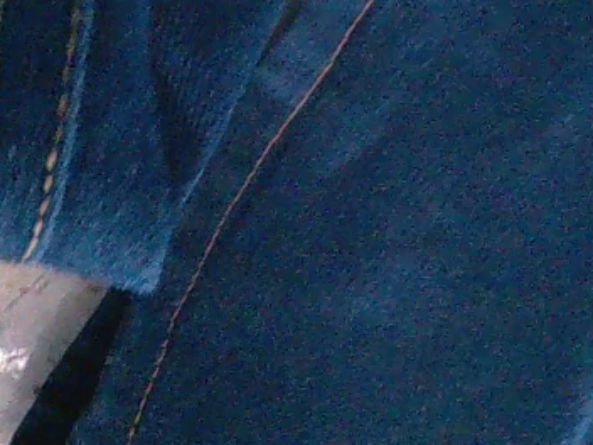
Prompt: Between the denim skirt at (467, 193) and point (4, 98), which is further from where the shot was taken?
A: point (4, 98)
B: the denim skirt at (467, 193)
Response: B

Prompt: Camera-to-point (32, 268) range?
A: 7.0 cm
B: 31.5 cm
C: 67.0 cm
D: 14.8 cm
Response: D

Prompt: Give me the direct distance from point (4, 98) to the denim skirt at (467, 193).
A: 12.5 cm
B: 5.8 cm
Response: A

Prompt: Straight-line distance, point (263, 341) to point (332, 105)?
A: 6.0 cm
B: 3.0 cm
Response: A

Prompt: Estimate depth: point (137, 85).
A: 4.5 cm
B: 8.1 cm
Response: B

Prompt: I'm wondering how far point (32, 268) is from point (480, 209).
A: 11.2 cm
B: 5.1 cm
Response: A

